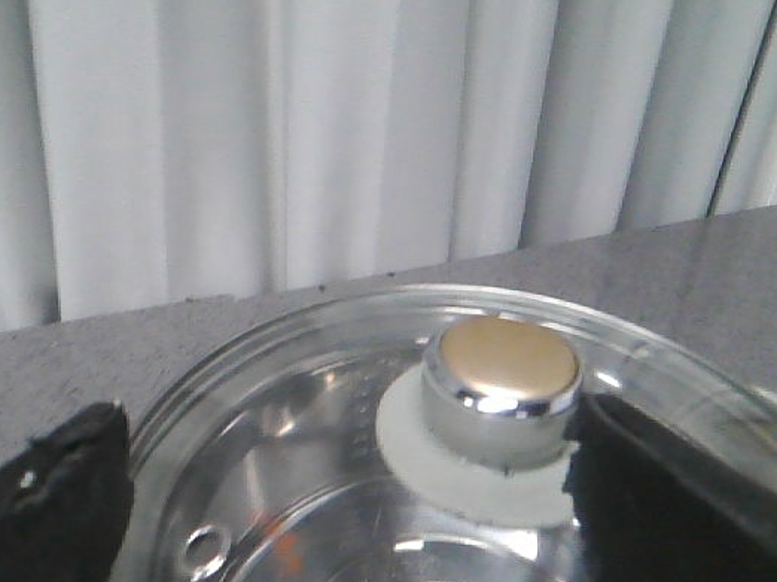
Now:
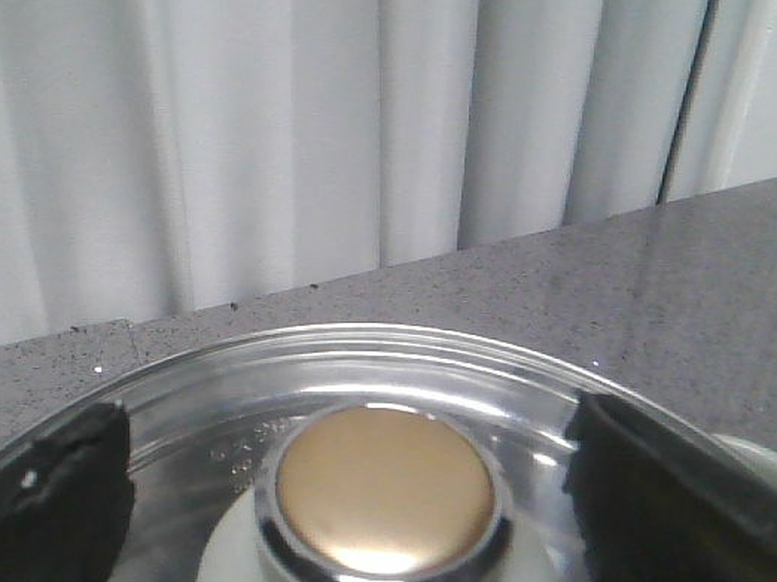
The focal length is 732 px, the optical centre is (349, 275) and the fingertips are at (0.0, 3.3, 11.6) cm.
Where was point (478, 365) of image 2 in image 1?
[548, 322]
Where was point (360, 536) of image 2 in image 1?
[493, 380]
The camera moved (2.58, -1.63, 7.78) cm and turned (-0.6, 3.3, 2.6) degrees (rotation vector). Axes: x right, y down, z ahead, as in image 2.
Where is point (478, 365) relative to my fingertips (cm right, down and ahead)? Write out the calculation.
In image 1: (548, 322)
Lens distortion: small
With the camera's turn undone = (548, 322) rotated by (0.6, -3.3, -2.6) degrees = (505, 306)
Parallax in y = 306 - 365 = -59 px
Pixels from centre = 306 - 275 = 31 px
Depth = (focal length * move down - pixels from centre * move ahead) / parallax = (732 * (-1.63) - 31 * 7.78) / (-59) = (-1193.16 - 241.18) / (-59) = -1434.34 / (-59) = 24.3 cm
Right of the camera = (x - centre x) * depth / focal length = (478 - 349) * 24.3 / 732 = 4.3 cm
Down from the camera = (y - centre y) * depth / focal length = (365 - 275) * 24.3 / 732 = 3.0 cm
Offset = (right, down, depth) - fingertips = (4.3, 3.0, 24.3) - (0.0, 3.3, 11.6) = (4.3, -0.3, 12.7) cm
Would closing now pinch that exact spot? no
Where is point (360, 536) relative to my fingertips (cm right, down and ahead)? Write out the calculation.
In image 1: (493, 380)
Lens distortion: small
With the camera's turn undone = (493, 380) rotated by (0.6, -3.3, -2.6) degrees = (454, 366)
Parallax in y = 366 - 536 = -170 px
Pixels from centre = 366 - 275 = 91 px
Depth = (focal length * move down - pixels from centre * move ahead) / parallax = (732 * (-1.63) - 91 * 7.78) / (-170) = (-1193.16 - 707.98) / (-170) = -1901.14 / (-170) = 11.2 cm
Right of the camera = (x - centre x) * depth / focal length = (360 - 349) * 11.2 / 732 = 0.2 cm
Down from the camera = (y - centre y) * depth / focal length = (536 - 275) * 11.2 / 732 = 4.0 cm
Offset = (right, down, depth) - fingertips = (0.2, 4.0, 11.2) - (0.0, 3.3, 11.6) = (0.2, 0.7, -0.4) cm
Would closing now pinch that exact spot? yes
